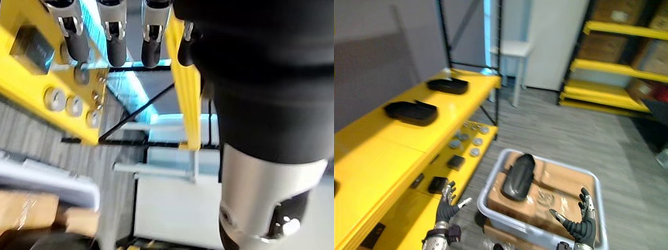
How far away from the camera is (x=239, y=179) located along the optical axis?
100 millimetres

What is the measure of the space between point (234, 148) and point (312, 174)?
27 mm

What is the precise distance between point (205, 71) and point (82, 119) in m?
0.906

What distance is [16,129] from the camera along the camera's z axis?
826mm

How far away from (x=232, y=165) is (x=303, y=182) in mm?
24

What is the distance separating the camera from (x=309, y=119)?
0.068 metres

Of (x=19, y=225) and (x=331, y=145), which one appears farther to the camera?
(x=19, y=225)

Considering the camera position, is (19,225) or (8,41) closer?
(19,225)

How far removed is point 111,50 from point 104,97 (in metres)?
0.963

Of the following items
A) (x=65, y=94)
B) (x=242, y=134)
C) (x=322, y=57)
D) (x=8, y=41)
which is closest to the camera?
(x=322, y=57)

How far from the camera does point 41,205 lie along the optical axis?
0.932ft

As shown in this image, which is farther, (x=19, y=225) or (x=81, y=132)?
(x=81, y=132)

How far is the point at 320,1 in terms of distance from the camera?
1.94 inches

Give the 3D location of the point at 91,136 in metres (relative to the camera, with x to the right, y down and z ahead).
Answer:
(-0.327, 0.049, 0.992)

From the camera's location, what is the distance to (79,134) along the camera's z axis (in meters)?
0.897

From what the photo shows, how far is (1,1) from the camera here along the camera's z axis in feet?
1.710

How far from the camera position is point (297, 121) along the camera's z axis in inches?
2.73

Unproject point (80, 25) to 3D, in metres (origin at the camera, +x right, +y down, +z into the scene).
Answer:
(-0.051, -0.059, 0.133)

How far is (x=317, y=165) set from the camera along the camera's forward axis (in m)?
0.083

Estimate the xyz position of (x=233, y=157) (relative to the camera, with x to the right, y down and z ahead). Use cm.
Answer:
(2.5, 1.2, 9.3)

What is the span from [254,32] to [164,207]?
7.746 ft

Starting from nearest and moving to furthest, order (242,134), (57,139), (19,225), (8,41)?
1. (242,134)
2. (19,225)
3. (8,41)
4. (57,139)

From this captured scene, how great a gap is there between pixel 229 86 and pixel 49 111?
2.477 feet
